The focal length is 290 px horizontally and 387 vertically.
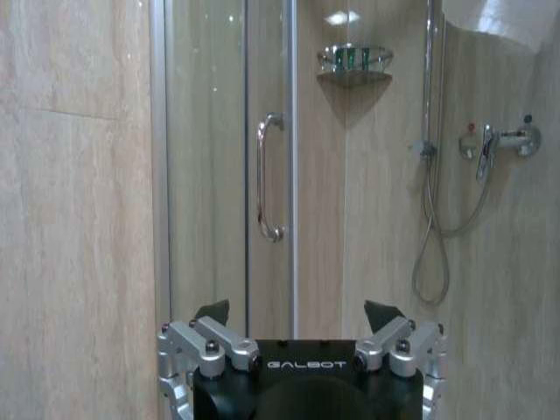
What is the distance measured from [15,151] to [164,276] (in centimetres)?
36.8

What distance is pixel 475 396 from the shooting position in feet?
3.171

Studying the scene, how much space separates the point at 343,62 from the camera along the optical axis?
1168 millimetres

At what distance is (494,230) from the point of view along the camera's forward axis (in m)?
0.911

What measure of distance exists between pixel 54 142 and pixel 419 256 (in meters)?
1.144

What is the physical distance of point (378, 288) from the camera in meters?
1.208

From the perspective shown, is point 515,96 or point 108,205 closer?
point 108,205

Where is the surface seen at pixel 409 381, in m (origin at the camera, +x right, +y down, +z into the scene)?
(0.059, 0.058, 0.134)

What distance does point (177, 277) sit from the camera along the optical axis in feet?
2.565

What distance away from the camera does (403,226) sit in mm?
1123

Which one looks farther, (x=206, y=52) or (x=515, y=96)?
(x=515, y=96)

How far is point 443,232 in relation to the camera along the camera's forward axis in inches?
40.15

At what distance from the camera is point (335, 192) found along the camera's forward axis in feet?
4.191

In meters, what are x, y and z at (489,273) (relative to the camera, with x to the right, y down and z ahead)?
(0.669, 0.142, 0.925)

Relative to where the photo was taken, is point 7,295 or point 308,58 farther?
point 308,58

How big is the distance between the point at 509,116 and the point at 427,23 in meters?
0.367

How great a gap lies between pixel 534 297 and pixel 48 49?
135.0 cm

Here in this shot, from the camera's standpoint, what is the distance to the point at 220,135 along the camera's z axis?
2.729 ft

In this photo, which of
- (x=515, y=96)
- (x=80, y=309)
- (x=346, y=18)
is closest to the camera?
(x=80, y=309)

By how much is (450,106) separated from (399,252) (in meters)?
0.439

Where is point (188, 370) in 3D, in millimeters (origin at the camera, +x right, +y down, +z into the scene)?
(-50, 61, 150)

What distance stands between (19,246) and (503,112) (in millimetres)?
1300

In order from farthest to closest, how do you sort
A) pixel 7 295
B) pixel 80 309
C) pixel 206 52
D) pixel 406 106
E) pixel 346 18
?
pixel 346 18
pixel 406 106
pixel 206 52
pixel 80 309
pixel 7 295
